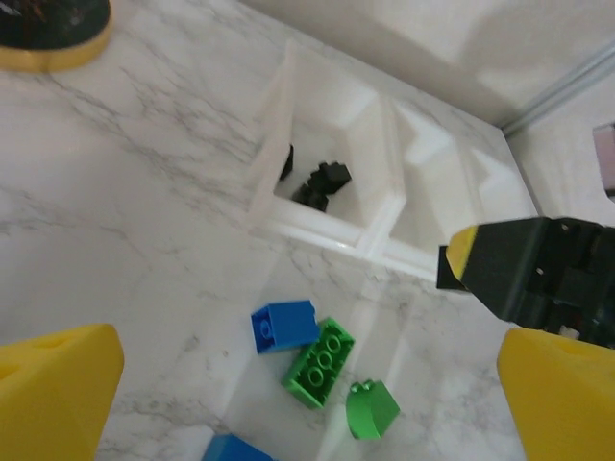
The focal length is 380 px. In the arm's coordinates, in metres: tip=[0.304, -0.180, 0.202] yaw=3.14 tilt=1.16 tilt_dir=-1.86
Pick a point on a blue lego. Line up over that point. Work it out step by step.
Blue lego: at (284, 325)
Going straight down, the gripper lands at: (144, 412)
Gap right in the picture: about 0.079 m
Gap up in the picture: about 0.061 m
Picture right, in the arm's axes = (cos(yaw), sin(yaw)) = (cos(3.14), sin(3.14)) = (-1.000, 0.002)
Picture up, in the arm's axes = (-sin(yaw), cos(yaw)) = (-0.002, -1.000)
Move = gap right * picture right + gap up * picture up = 0.079 * (-1.000, 0.002) + 0.061 * (-0.002, -1.000) = (-0.079, -0.061) m
Goal = tip + move = (0.304, -0.180) + (-0.079, -0.061) = (0.225, -0.241) m
Length of the move = sqrt((-0.079)^2 + (-0.061)^2) = 0.100 m
Lined up to begin with (within 0.02 m)? 0.100 >= 0.02, so no
